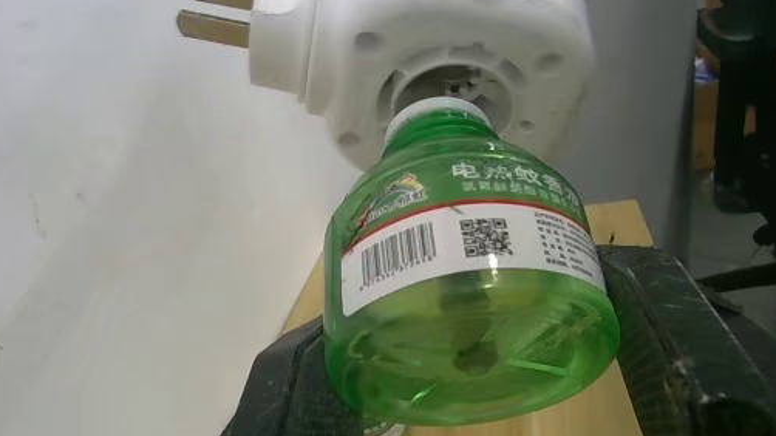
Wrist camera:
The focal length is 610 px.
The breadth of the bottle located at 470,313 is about 4 cm.
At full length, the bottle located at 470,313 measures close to 5 cm.
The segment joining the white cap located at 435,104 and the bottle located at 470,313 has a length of 5 cm.
